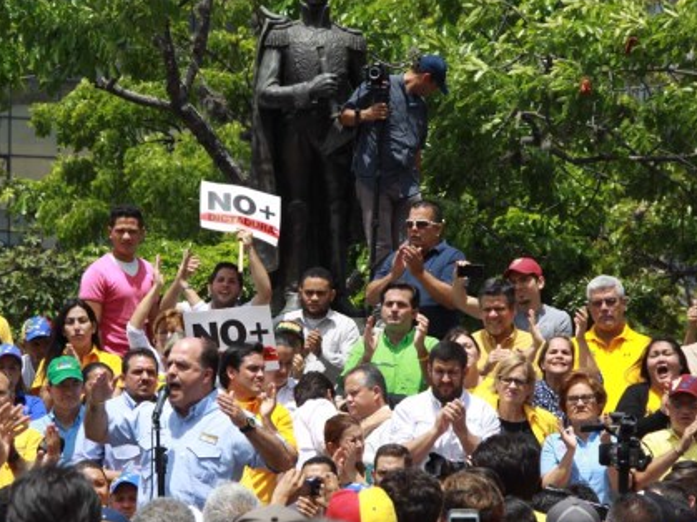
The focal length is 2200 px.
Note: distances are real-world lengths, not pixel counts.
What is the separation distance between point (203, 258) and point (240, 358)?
54.8 ft

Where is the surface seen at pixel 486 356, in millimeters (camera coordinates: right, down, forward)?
(811, 562, 12909)

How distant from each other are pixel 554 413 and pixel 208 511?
4.41 meters

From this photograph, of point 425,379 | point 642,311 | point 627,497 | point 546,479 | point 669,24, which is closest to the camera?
point 627,497

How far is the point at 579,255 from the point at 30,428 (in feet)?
40.3

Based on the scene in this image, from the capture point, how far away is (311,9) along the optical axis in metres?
15.0

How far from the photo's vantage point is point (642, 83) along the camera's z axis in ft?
68.0

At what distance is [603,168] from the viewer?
22460 millimetres

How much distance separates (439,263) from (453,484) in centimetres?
559

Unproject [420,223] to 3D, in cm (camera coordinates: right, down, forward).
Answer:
(44, -23, 1350)

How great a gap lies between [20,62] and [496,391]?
7403 mm

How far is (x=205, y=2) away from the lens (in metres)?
18.9

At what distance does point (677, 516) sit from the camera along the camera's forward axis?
8896 mm

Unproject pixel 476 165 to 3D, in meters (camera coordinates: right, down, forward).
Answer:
(1.20, -0.89, 20.54)

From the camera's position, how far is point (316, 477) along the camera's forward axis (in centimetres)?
925

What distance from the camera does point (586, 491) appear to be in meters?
9.67

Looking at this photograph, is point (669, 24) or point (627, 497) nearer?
point (627, 497)

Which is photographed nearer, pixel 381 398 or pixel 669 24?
pixel 381 398

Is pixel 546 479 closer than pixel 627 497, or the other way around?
pixel 627 497

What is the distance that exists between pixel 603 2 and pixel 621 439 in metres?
11.0

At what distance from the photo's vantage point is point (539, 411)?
37.9ft

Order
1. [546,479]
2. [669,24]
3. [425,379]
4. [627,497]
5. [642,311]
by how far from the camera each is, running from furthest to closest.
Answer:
1. [642,311]
2. [669,24]
3. [425,379]
4. [546,479]
5. [627,497]

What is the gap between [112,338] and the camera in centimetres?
1383
